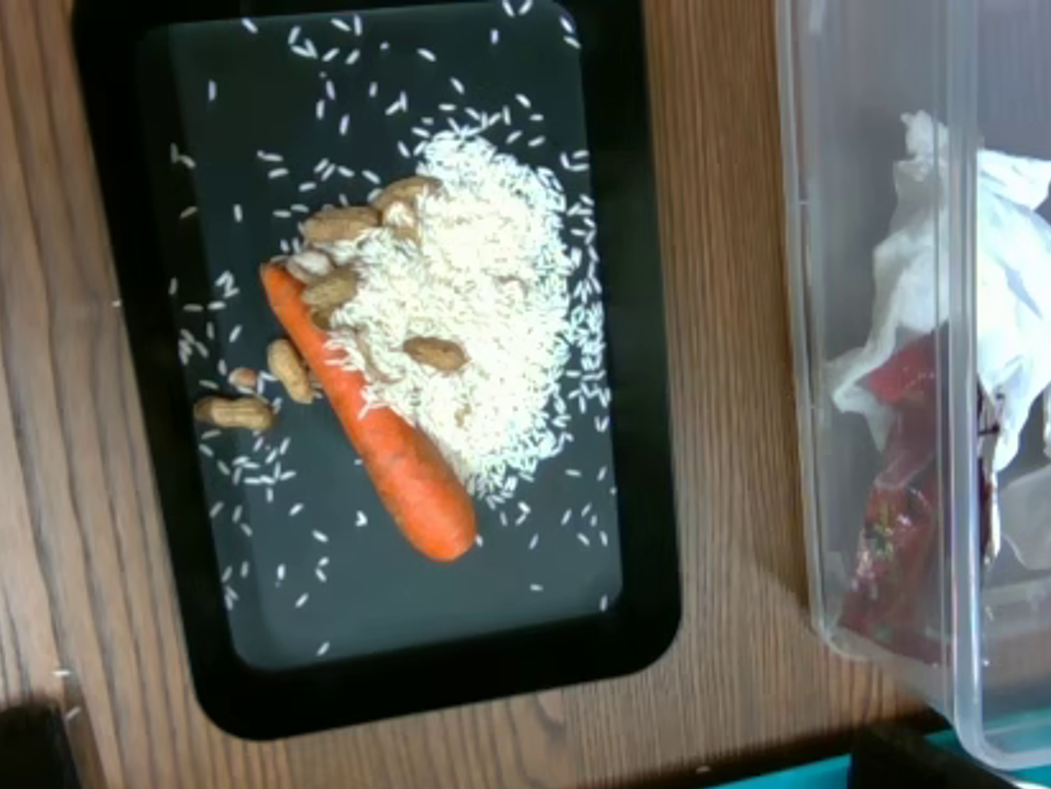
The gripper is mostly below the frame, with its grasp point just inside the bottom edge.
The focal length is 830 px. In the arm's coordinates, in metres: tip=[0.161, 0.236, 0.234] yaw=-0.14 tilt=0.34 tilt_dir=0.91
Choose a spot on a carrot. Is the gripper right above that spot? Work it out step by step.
Carrot: pixel (417, 483)
Where the gripper would land: (347, 452)
Error right in the picture ≈ 0.024 m
Error up in the picture ≈ -0.009 m
Picture right, in the arm's axes = (cos(yaw), sin(yaw)) = (cos(-0.14), sin(-0.14)) = (0.990, -0.140)
Picture up, in the arm's axes = (-sin(yaw), cos(yaw)) = (0.140, 0.990)
Move = error right * picture right + error up * picture up = 0.024 * (0.990, -0.140) + (-0.009) * (0.140, 0.990) = (0.022, -0.012) m
New position = tip + move = (0.161, 0.236) + (0.022, -0.012) = (0.183, 0.224) m
Length of the move = sqrt(0.022^2 + (-0.012)^2) = 0.025 m
Lined up (within 0.02 m)? 0.025 >= 0.02, so no
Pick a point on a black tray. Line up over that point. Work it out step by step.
Black tray: pixel (411, 634)
Where the gripper would land: (347, 452)
Error right in the picture ≈ 0.026 m
Error up in the picture ≈ -0.078 m
Picture right, in the arm's axes = (cos(yaw), sin(yaw)) = (cos(-0.14), sin(-0.14)) = (0.990, -0.140)
Picture up, in the arm's axes = (-sin(yaw), cos(yaw)) = (0.140, 0.990)
Move = error right * picture right + error up * picture up = 0.026 * (0.990, -0.140) + (-0.078) * (0.140, 0.990) = (0.015, -0.081) m
New position = tip + move = (0.161, 0.236) + (0.015, -0.081) = (0.176, 0.155) m
Length of the move = sqrt(0.015^2 + (-0.081)^2) = 0.082 m
Lined up to begin with (within 0.02 m)? 0.082 >= 0.02, so no
